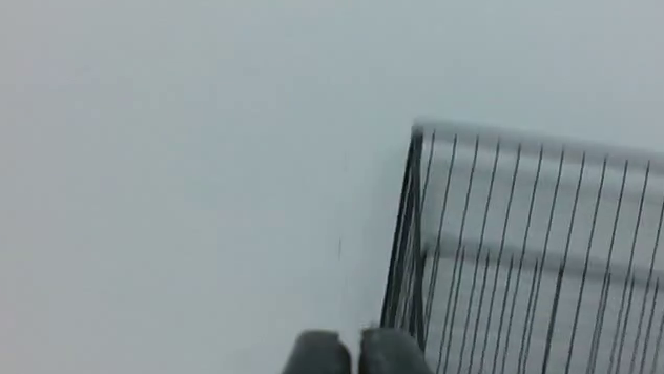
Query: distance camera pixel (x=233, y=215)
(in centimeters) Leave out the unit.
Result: 58.7
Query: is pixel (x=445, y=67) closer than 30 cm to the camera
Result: nope
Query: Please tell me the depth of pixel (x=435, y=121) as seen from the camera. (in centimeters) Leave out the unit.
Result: 57.8
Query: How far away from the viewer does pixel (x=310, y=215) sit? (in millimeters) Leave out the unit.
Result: 589
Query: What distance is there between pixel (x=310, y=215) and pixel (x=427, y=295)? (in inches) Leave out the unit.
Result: 3.6
